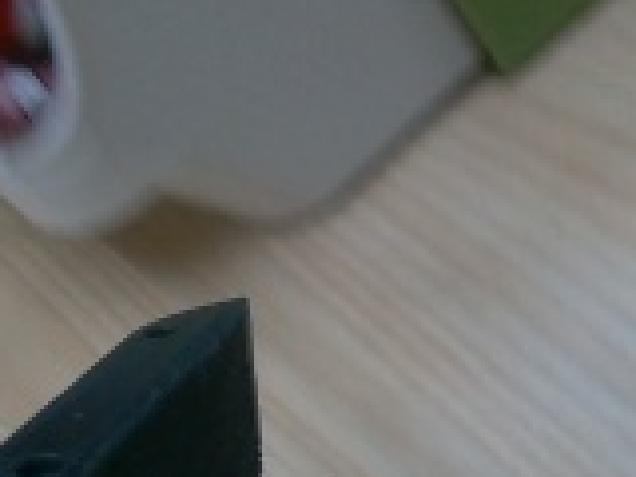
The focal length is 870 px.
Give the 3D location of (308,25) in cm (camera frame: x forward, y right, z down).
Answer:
(17.2, -0.1, -4.0)

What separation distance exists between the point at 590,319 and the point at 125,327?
0.099m

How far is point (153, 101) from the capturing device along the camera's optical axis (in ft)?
0.515

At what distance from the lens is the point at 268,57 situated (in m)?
0.170

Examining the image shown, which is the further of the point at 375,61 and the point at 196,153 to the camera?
the point at 375,61

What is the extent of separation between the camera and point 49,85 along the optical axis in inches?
5.74

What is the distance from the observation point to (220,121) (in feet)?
0.556

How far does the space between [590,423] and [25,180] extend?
0.105 meters

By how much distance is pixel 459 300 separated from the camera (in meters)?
0.180

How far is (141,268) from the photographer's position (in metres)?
0.207

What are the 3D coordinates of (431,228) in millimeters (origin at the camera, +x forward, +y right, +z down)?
(194, 26, -2)

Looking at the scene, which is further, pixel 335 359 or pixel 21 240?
pixel 21 240

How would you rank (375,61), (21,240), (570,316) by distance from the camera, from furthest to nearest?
(21,240), (375,61), (570,316)

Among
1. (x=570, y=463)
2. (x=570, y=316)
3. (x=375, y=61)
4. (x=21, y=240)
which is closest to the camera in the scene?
(x=570, y=463)

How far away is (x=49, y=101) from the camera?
0.146 m

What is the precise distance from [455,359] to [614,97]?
8.5cm

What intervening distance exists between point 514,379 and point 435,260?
36 mm

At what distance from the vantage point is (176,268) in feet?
0.671

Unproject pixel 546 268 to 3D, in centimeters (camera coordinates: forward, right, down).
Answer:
(17.9, 4.8, 0.6)

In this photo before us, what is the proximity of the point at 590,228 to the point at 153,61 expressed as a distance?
3.69 inches

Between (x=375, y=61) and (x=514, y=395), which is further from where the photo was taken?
(x=375, y=61)

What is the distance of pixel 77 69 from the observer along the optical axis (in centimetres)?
14.4

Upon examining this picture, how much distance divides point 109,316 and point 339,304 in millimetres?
51
